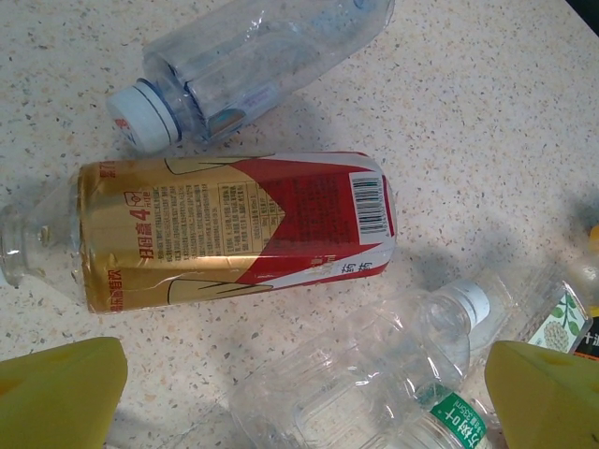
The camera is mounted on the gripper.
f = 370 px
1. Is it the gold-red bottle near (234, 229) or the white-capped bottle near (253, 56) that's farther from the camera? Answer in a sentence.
Of the gold-red bottle near (234, 229) and the white-capped bottle near (253, 56), the more distant from the viewpoint is the white-capped bottle.
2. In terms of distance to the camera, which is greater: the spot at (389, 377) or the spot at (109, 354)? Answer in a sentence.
Out of the spot at (389, 377) and the spot at (109, 354), the one further from the camera is the spot at (389, 377).
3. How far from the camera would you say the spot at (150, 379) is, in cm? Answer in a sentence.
The estimated depth of the spot at (150, 379) from the camera is 18.5 cm.
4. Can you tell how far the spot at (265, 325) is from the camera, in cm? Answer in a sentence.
The spot at (265, 325) has a depth from the camera of 21.2 cm.
